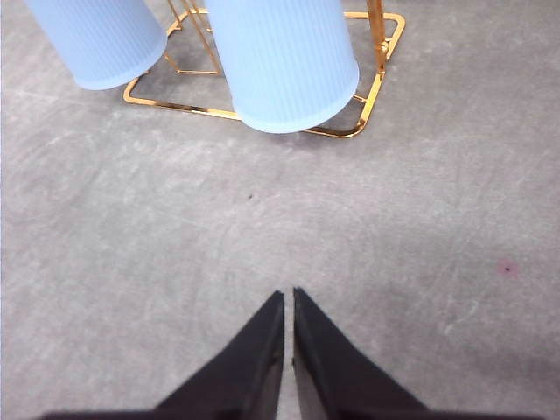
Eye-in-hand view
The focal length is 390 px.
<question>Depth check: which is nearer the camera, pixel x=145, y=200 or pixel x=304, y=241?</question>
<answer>pixel x=304, y=241</answer>
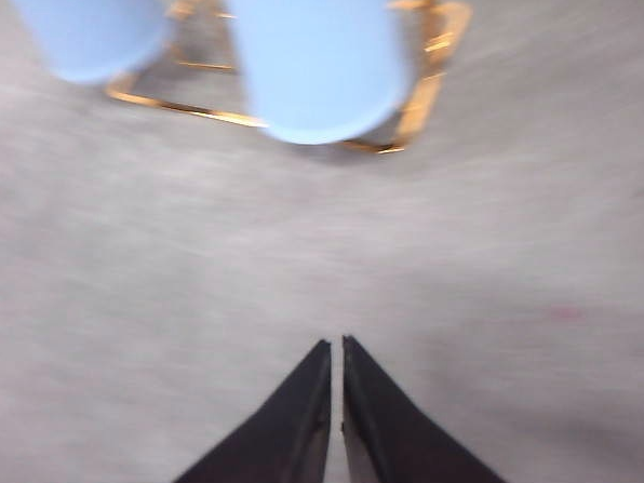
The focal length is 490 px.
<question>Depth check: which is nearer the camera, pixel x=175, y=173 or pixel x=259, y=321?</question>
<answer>pixel x=259, y=321</answer>
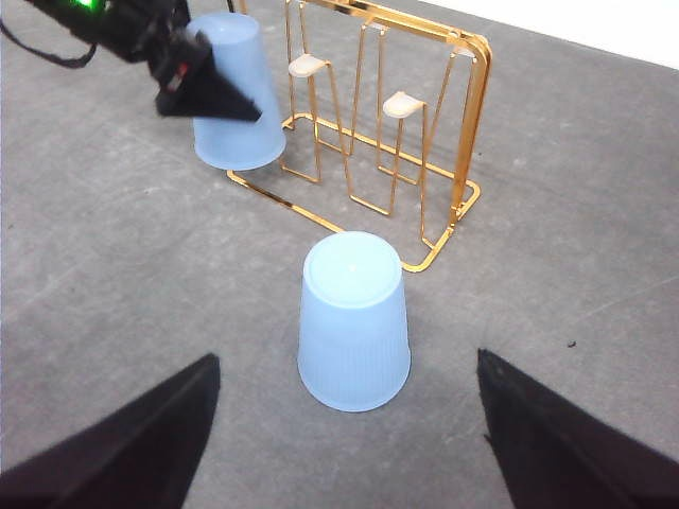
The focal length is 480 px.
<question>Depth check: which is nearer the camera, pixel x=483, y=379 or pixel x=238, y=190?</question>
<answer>pixel x=483, y=379</answer>
